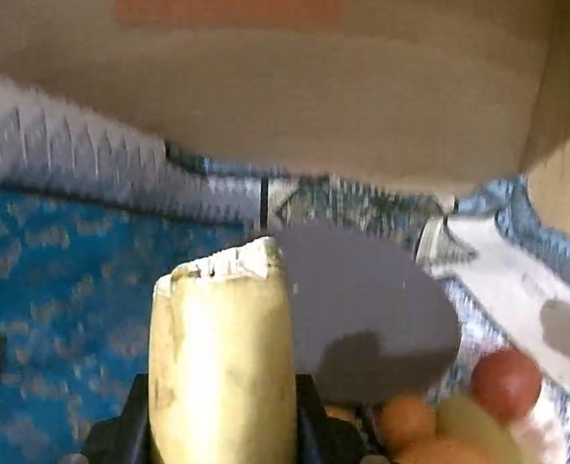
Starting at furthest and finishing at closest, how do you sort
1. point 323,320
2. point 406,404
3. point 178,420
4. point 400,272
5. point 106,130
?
1. point 400,272
2. point 323,320
3. point 106,130
4. point 406,404
5. point 178,420

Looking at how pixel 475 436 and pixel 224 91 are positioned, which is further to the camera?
pixel 224 91

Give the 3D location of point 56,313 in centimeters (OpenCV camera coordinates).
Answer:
(-15.9, 5.5, 25.4)

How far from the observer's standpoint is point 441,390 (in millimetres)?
259

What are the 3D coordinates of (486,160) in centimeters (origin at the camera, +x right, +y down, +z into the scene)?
(26.9, -10.0, 50.2)

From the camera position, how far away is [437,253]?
43.6cm

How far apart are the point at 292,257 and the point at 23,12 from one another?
315mm

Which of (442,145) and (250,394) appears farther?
(442,145)

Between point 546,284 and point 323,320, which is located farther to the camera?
point 546,284

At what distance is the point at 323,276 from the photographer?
0.35 metres

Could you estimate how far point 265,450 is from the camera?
0.263ft

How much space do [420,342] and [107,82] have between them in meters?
0.33

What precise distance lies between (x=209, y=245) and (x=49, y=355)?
0.17 m

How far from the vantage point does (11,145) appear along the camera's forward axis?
18.4 cm

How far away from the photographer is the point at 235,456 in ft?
0.25

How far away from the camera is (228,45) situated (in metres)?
0.34

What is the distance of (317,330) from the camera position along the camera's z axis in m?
0.29

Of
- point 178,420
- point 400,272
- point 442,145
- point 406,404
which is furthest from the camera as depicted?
point 442,145

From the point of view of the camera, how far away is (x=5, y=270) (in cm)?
22.3

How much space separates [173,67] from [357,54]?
17.7cm

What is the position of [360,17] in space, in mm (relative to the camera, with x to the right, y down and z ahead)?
(79, -209, 362)

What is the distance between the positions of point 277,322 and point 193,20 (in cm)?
31.3
